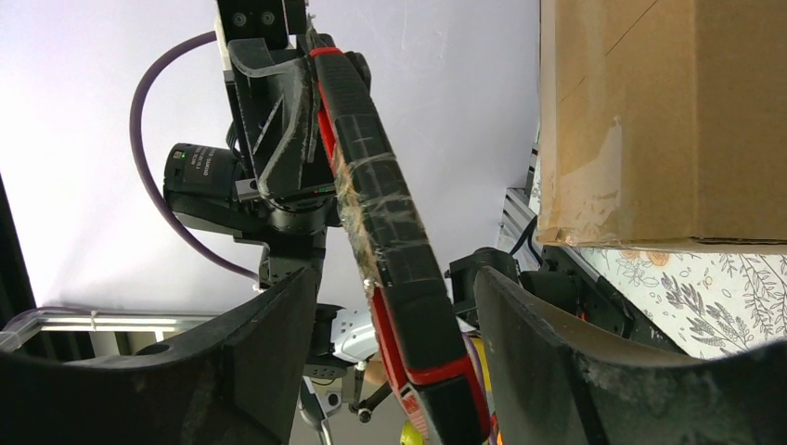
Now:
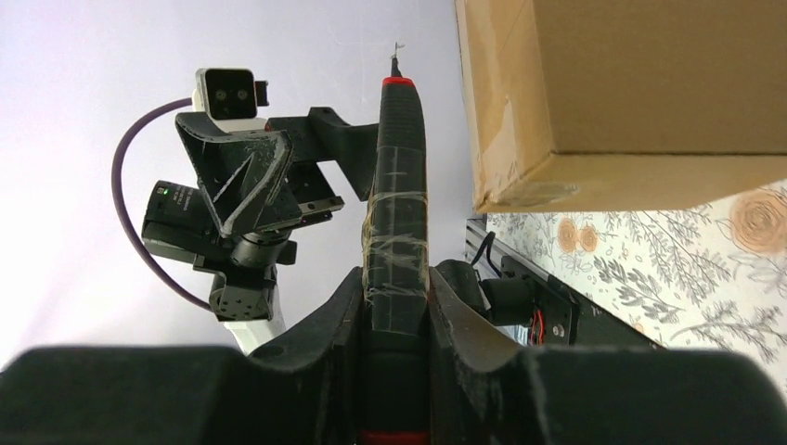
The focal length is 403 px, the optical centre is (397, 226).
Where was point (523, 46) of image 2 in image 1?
[661, 53]
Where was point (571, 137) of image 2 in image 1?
[727, 218]
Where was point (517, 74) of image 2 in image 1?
[641, 92]
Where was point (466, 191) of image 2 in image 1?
[510, 157]
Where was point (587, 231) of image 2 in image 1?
hidden
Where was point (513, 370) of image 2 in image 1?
on the gripper
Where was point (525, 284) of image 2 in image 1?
[571, 281]
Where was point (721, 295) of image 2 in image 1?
out of view
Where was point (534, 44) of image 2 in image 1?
[685, 56]
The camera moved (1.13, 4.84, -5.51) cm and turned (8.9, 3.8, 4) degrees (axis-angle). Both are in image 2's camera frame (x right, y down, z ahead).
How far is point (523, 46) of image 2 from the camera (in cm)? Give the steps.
Same point in image 1: (661, 53)
Lens distortion: small
Corrected for the turn = (661, 53) rotated by (-8.9, -3.8, -4) degrees = (602, 113)
Disparity in x = 602 - 523 = 79 px
Pixels from centre = 602 - 397 = 205 px
Depth = (focal length · move right - pixels from centre · move ahead) / disparity = (403 · 1.13 - 205 · (-5.51)) / 79 = (455.39 - (-1129.55)) / 79 = 1584.94 / 79 = 20.1 cm
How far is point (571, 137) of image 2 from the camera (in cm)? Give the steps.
Same point in image 1: (727, 218)
Lens distortion: small
Corrected for the turn = (727, 218) rotated by (-8.9, -3.8, -4) degrees = (687, 259)
Disparity in y = 259 - 137 = 122 px
Pixels from centre = 259 - 226 = 33 px
Depth = (focal length · move down - pixels from centre · move ahead) / disparity = (403 · 4.84 - 33 · (-5.51)) / 122 = (1950.52 - (-181.83)) / 122 = 2132.35 / 122 = 17.5 cm
